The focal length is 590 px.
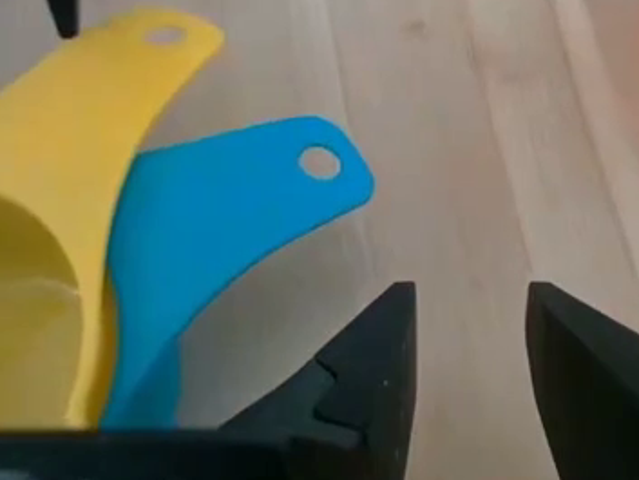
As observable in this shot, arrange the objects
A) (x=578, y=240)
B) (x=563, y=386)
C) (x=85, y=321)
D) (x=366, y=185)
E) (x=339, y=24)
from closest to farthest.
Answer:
(x=563, y=386)
(x=85, y=321)
(x=366, y=185)
(x=578, y=240)
(x=339, y=24)

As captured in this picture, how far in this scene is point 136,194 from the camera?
13.4 cm

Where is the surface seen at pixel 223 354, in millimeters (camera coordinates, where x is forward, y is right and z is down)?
(173, -26, 32)

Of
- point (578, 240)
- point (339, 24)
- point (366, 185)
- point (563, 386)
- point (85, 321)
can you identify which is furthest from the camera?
point (339, 24)

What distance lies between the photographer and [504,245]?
0.575 feet

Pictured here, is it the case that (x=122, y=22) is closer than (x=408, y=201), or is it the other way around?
(x=122, y=22)

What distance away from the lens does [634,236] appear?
0.172 metres

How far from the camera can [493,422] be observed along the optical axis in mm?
159

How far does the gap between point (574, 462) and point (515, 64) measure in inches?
6.02

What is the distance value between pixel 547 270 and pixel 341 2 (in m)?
0.120

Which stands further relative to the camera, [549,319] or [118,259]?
[118,259]

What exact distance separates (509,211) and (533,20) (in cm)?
7.6

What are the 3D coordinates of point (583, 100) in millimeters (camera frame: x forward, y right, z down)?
(189, 91, -48)

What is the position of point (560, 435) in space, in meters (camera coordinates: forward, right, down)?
(0.085, 0.037, 0.030)

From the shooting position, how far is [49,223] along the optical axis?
0.127 metres

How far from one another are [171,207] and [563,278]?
11.3 cm

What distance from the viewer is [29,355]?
0.159 meters

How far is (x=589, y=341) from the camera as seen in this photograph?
7.6 cm

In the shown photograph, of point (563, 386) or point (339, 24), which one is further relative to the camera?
point (339, 24)

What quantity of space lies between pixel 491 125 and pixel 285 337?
95 millimetres

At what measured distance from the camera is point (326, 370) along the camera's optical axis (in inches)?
2.84

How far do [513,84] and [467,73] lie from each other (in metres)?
0.016

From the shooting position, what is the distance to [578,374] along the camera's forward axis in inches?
3.01
